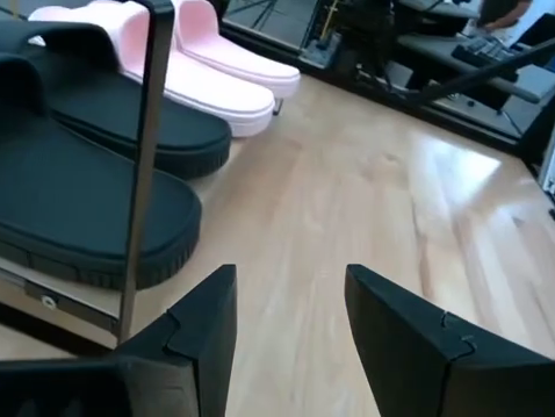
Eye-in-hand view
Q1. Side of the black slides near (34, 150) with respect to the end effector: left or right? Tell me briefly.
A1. It's left for the black slides near (34, 150).

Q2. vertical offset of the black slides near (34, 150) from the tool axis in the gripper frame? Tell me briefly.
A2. A correction of 0.018m up.

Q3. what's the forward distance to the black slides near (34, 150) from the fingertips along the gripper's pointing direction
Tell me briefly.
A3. Looks like 0.104m.

